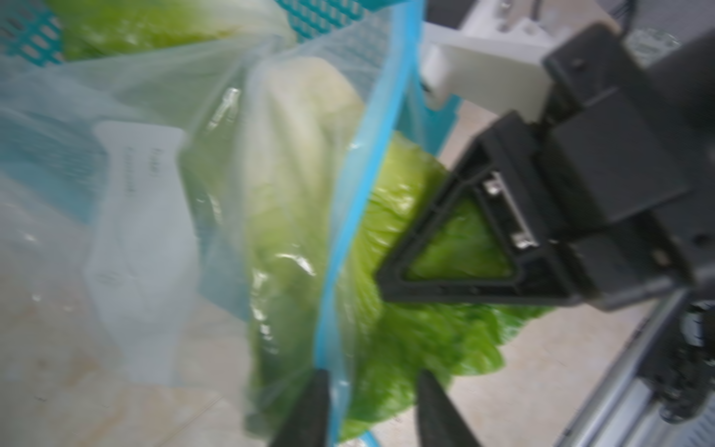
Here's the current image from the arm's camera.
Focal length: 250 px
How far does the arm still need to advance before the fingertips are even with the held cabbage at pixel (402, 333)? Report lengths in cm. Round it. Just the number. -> 2
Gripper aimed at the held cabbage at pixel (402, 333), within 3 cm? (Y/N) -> Y.
